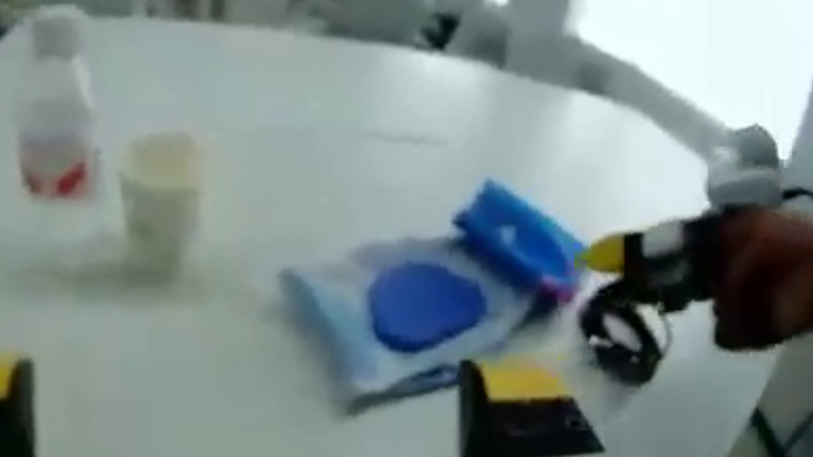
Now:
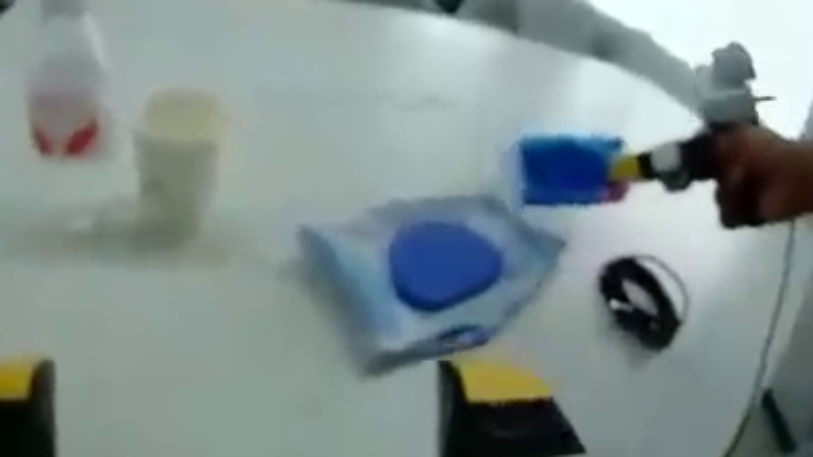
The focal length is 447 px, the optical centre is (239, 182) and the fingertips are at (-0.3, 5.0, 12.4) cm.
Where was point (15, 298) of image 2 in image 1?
[3, 330]
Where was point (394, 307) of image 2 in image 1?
[374, 348]
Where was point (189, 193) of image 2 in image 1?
[173, 236]
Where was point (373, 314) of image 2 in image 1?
[352, 355]
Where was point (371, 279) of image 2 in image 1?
[352, 321]
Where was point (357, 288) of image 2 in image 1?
[337, 330]
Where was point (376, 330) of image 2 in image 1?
[354, 371]
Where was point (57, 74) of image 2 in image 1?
[47, 117]
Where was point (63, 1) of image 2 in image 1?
[55, 44]
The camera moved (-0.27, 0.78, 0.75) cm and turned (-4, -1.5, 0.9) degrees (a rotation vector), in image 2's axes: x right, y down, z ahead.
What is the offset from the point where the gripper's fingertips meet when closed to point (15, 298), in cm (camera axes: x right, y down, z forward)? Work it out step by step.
Same point in image 1: (3, 330)
Lens distortion: too large to triangulate
Estimated depth ≈ 24.2 cm
Right of the camera ≈ -13.7 cm
Down from the camera ≈ 7.1 cm
Offset = (right, down, depth) - fingertips = (-13.7, 7.1, 24.2) - (-0.3, 5.0, 12.4) = (-13.4, 2.1, 11.8) cm
If I closed now, would that point be between the fingertips? no
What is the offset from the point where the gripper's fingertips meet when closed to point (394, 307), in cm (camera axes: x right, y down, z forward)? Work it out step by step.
Same point in image 1: (374, 348)
Lens distortion: too large to triangulate
Estimated depth ≈ 26.2 cm
Right of the camera ≈ 9.8 cm
Down from the camera ≈ 7.9 cm
Offset = (right, down, depth) - fingertips = (9.8, 7.9, 26.2) - (-0.3, 5.0, 12.4) = (10.1, 2.9, 13.8) cm
If I closed now, would that point be between the fingertips? no
